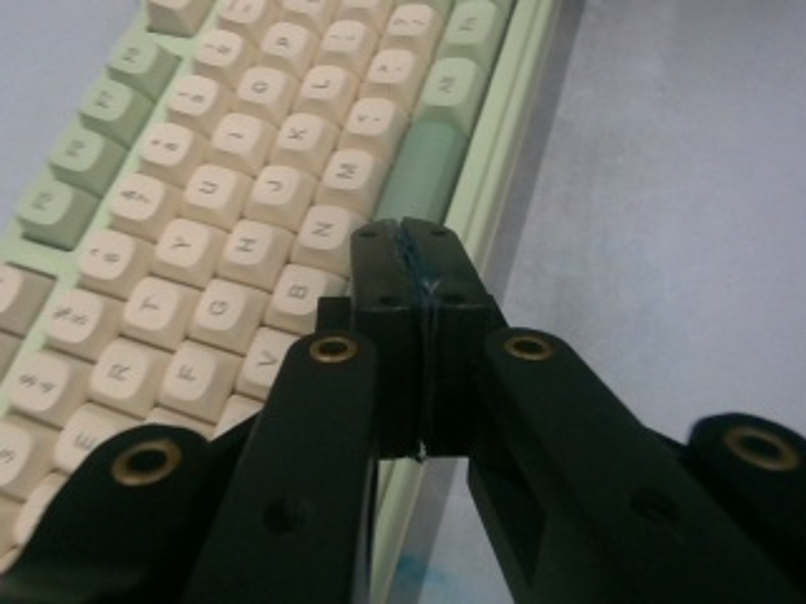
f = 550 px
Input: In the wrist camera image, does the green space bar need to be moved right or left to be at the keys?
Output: left
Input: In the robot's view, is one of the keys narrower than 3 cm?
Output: yes
